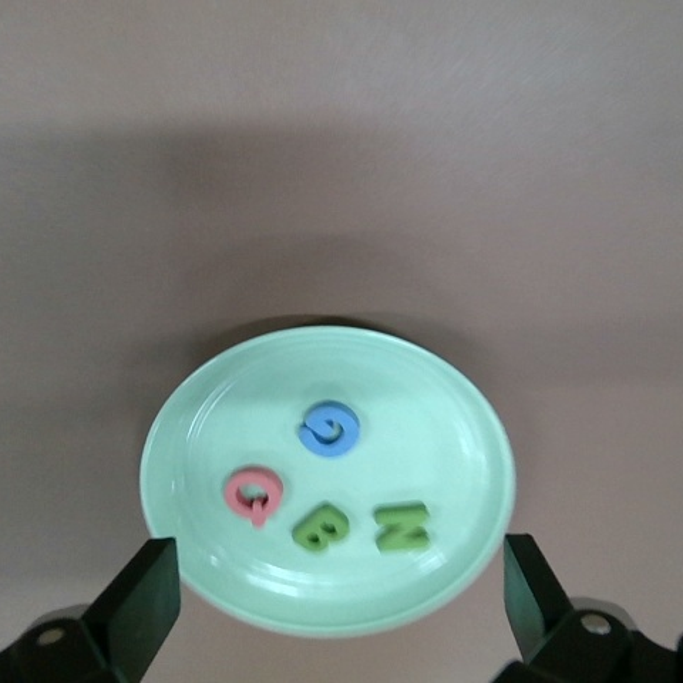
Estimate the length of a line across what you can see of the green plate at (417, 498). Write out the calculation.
Real size ≈ 19.6 cm
Edge pixels: (141, 482), (514, 482)
Size in pixels = 514 - 141 = 373 px
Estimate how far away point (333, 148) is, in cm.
25.4
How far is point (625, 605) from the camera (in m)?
0.366
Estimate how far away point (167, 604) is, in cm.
14.0
